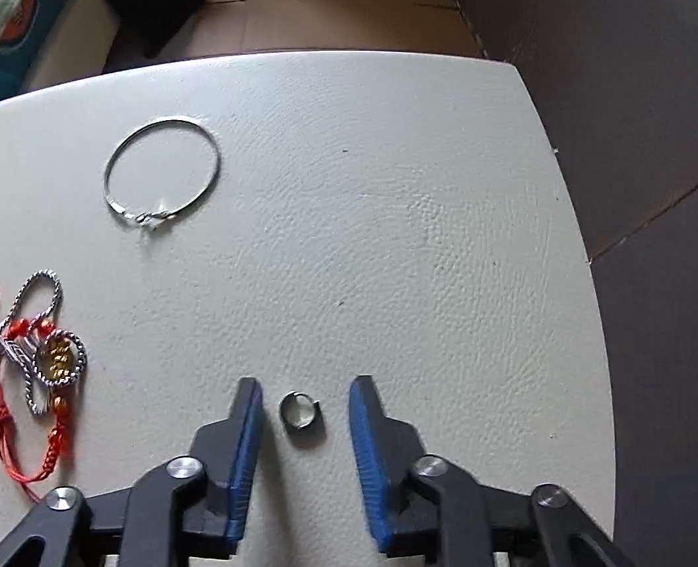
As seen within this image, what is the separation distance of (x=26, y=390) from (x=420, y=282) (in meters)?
0.152

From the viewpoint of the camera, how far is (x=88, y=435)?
0.369 ft

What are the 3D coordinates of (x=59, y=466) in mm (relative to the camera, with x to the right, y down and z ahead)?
(-101, 66, 107)

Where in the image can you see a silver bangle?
[162,170]

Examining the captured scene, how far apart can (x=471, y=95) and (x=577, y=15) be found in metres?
0.569

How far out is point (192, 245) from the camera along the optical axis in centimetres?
13.8

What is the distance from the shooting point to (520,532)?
0.199 feet

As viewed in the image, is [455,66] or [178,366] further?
[455,66]

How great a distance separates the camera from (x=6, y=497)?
97 millimetres

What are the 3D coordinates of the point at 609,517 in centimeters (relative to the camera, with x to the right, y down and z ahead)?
(10.6, 9.0, 11.6)

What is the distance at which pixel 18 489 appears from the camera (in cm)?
10.0

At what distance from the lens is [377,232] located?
14.6 centimetres

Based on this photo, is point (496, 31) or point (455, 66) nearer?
point (455, 66)

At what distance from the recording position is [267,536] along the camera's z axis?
0.110m

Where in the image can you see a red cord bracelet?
(32, 428)

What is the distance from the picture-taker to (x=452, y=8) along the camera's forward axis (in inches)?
34.78

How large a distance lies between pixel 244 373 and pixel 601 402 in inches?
5.28

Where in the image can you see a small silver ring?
(298,410)

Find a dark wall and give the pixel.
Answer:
(692, 32)

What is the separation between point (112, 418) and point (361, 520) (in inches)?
3.54

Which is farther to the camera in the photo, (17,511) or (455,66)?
(455,66)
